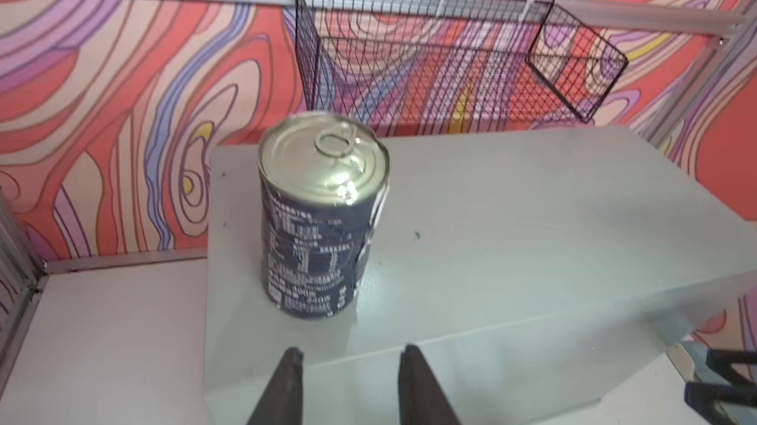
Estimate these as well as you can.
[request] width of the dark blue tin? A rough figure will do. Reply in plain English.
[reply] The real width of the dark blue tin is roughly 7 cm.
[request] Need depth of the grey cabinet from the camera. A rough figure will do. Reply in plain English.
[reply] The distance between the lens and the grey cabinet is 34 cm.
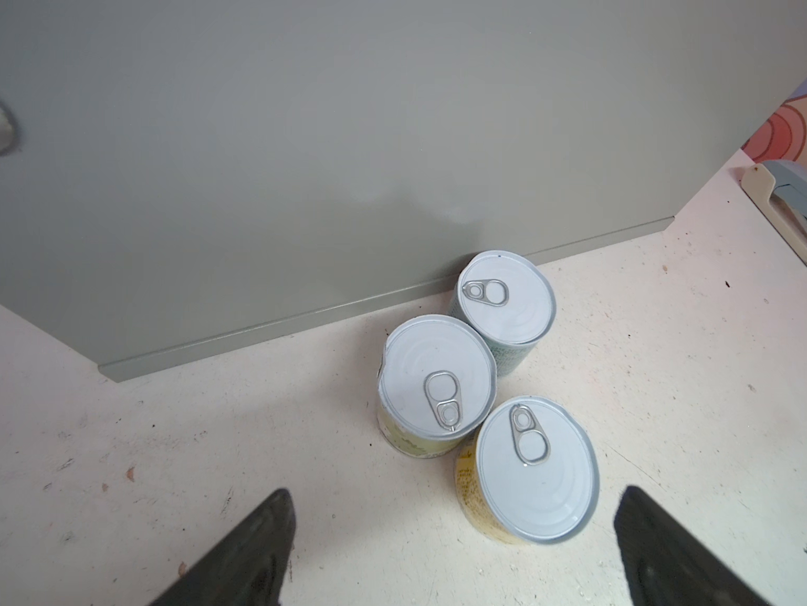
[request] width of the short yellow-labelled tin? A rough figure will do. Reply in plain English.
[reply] The real width of the short yellow-labelled tin is roughly 9 cm.
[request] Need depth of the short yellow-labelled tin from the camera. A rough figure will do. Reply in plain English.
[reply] The distance between the lens and the short yellow-labelled tin is 20 cm.
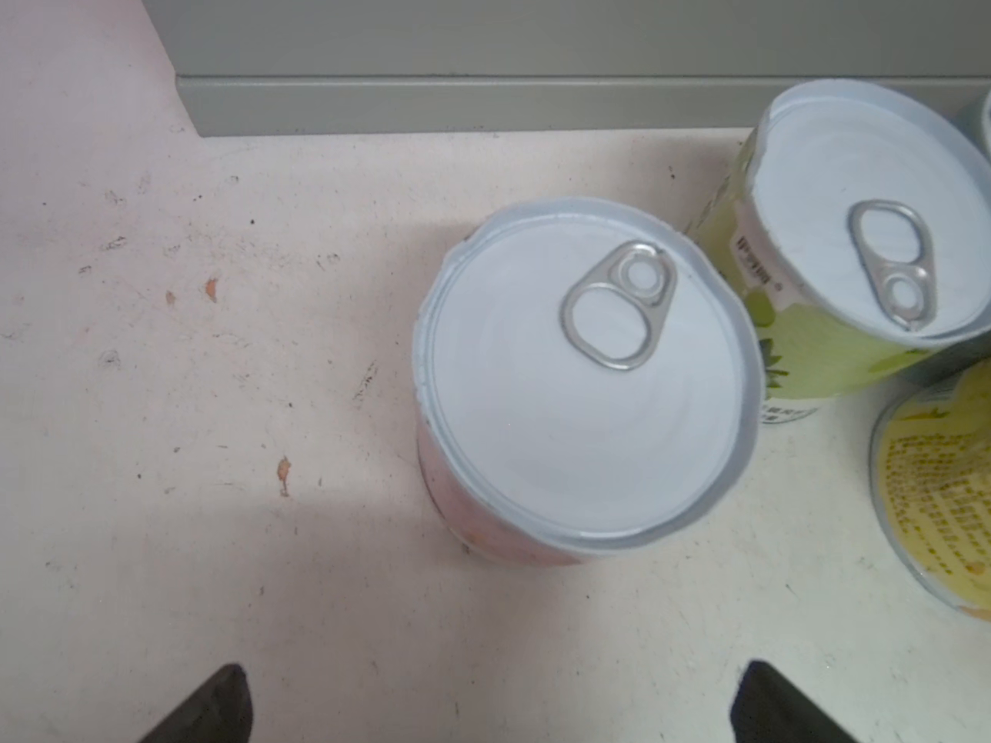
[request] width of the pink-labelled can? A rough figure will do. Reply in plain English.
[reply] The real width of the pink-labelled can is roughly 8 cm.
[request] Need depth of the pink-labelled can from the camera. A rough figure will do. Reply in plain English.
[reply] The distance between the lens and the pink-labelled can is 11 cm.
